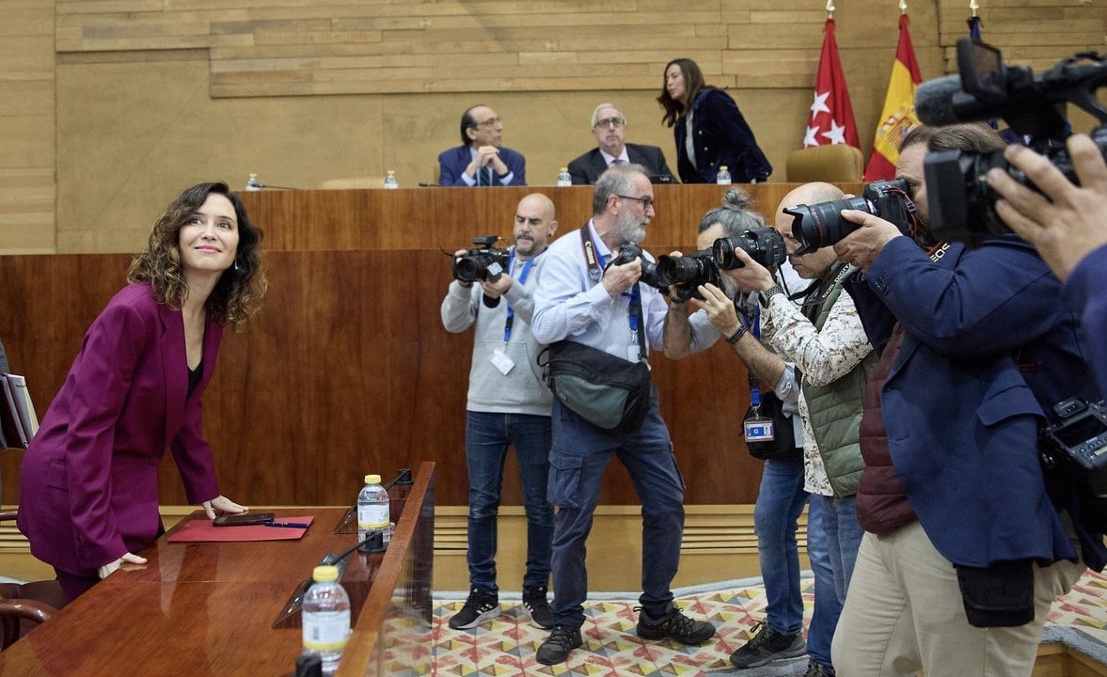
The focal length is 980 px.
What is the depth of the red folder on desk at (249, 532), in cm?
215.4
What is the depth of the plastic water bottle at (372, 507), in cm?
196.2
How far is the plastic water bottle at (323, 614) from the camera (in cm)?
124.5
